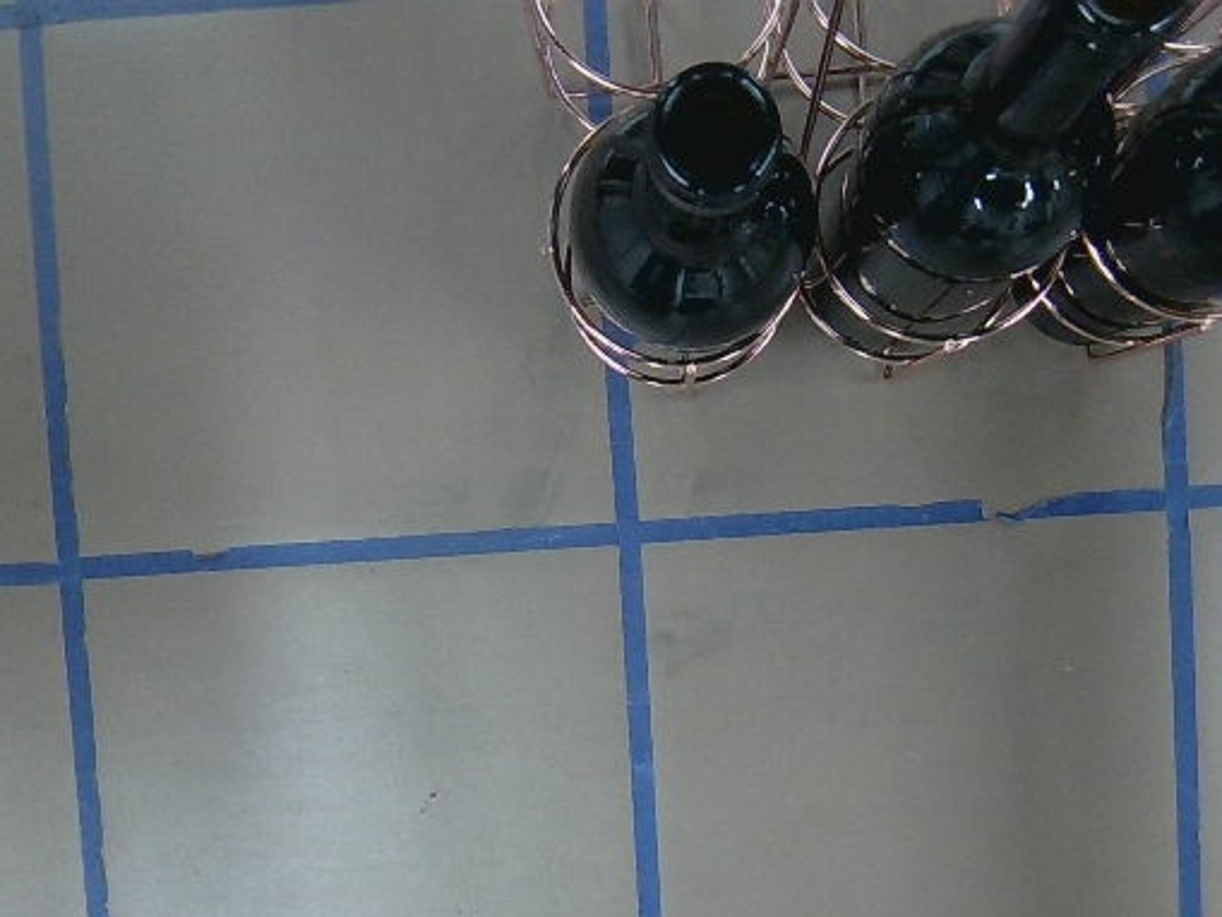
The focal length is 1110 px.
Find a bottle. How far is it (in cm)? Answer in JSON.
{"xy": [695, 202], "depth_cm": 23.9}
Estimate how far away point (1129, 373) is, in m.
0.476
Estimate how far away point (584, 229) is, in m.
0.324
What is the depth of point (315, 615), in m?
0.485
